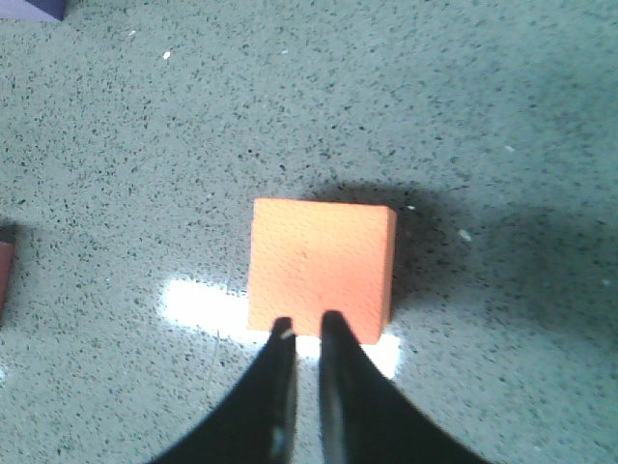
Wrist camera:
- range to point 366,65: 263 mm
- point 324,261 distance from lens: 202 mm
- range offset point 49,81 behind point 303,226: 108 mm
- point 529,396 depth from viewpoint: 236 mm
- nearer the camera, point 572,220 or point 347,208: Point 347,208
